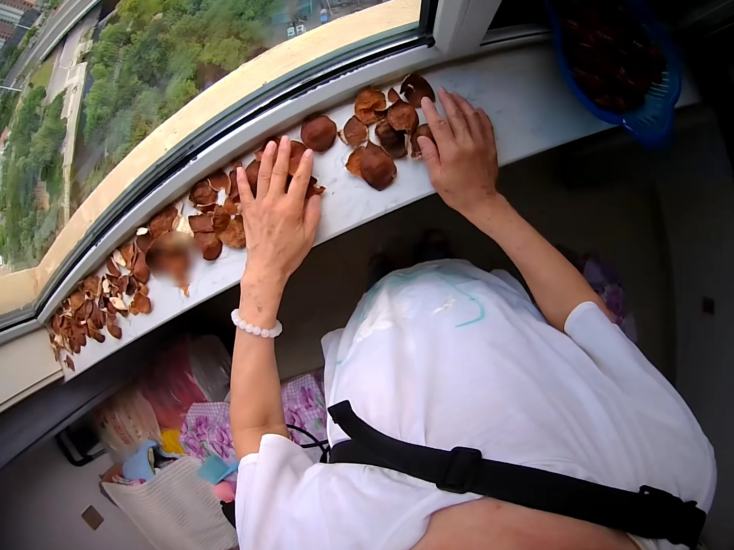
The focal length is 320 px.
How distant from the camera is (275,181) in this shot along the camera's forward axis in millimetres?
337

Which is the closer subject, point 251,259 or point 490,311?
point 490,311

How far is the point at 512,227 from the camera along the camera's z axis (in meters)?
0.334

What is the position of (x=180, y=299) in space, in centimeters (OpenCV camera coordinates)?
(-28.9, 3.7, 42.6)

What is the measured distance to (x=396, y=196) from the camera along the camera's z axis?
1.224ft

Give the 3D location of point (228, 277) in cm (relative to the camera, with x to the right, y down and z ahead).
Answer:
(-19.5, 0.3, 41.5)

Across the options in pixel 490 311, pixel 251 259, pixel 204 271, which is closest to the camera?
pixel 490 311

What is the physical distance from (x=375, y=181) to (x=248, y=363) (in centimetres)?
26.1

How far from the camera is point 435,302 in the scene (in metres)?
0.373

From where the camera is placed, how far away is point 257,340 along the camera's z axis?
0.339m

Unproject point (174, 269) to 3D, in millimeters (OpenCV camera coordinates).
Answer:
(-295, -8, 418)

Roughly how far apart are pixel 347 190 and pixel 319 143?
2.67 inches

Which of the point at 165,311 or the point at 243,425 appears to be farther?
the point at 165,311

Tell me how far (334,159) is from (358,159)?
0.033m

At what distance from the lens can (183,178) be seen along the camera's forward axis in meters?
0.363

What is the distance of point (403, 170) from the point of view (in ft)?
1.202

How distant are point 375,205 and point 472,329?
0.616 feet

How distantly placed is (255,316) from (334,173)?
19.7 cm

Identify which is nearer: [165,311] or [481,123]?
[481,123]

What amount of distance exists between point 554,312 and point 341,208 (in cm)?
29.4

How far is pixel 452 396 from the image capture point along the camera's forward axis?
0.207 metres

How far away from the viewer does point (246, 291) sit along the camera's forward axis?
1.133 ft

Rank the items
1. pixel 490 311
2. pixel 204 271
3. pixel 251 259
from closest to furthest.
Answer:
1. pixel 490 311
2. pixel 251 259
3. pixel 204 271
